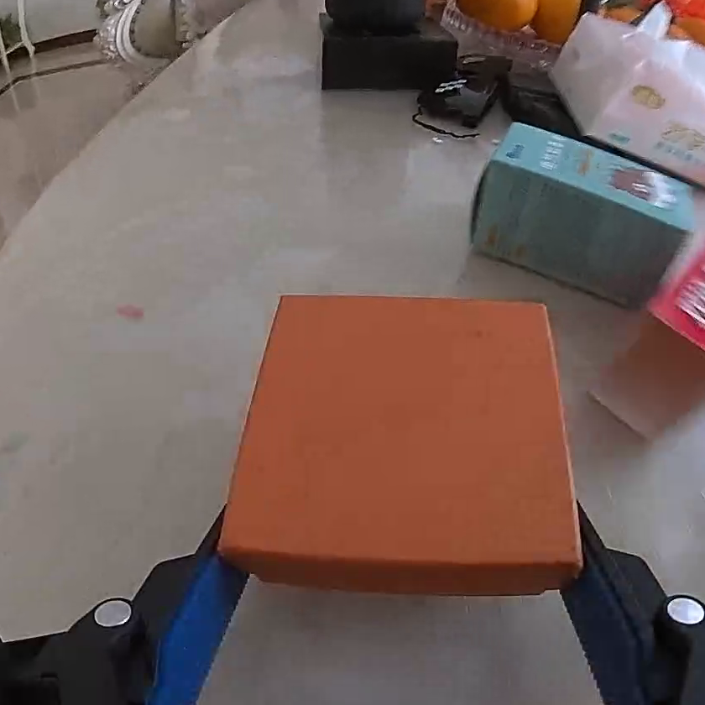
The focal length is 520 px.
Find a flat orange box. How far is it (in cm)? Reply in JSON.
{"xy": [404, 437], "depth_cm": 10.1}
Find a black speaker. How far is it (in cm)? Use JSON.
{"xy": [378, 9], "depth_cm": 29.0}
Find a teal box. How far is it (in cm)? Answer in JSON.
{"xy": [580, 211], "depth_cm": 17.7}
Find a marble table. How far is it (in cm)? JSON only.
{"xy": [64, 362], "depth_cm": 16.1}
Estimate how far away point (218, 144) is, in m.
0.262
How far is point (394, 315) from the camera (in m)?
0.123
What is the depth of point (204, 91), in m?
0.314
